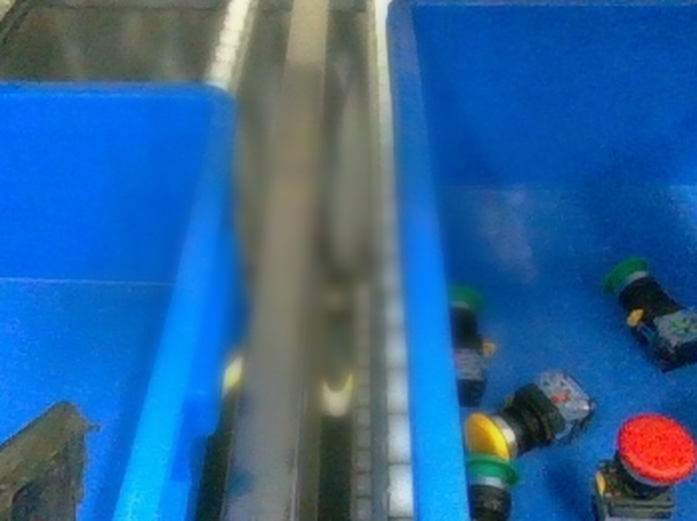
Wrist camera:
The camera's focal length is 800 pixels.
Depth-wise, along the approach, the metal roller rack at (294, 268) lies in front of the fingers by 0.391 m.
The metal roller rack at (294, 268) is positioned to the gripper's left.
